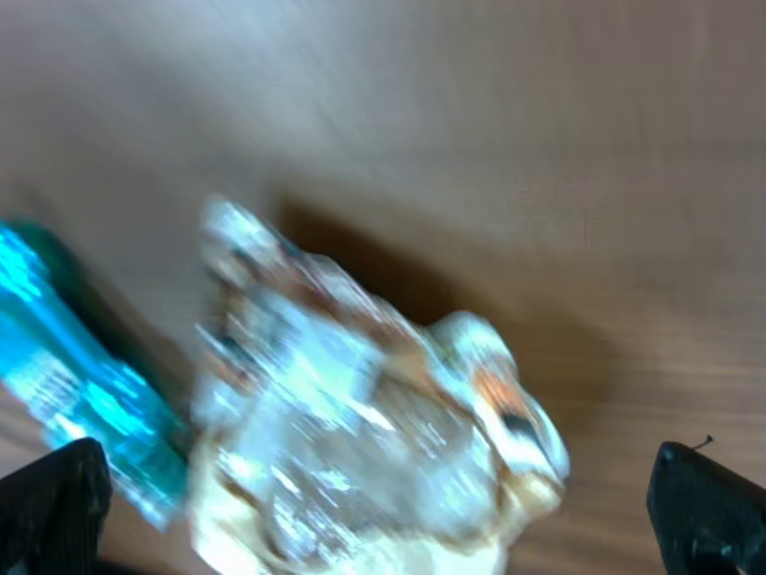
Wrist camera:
1. From this vantage point, how far off is the bag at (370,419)?
Its depth is about 0.199 m.
2. By how much, and which way, is the bag off to the side of the gripper?
My estimate is 0.004 m to the left.
